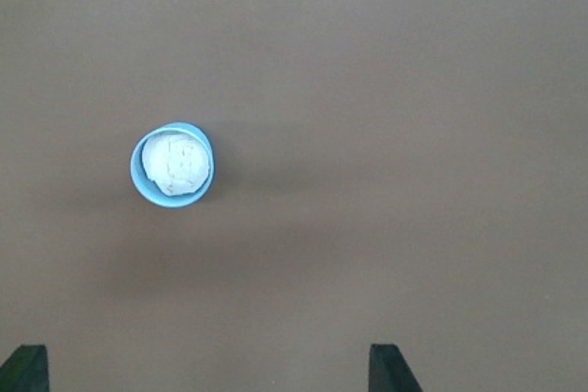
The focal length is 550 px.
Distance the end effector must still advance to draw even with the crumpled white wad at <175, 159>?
Around 15.9 in to go.
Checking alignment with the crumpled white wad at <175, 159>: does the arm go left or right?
Pretty sure it's left.
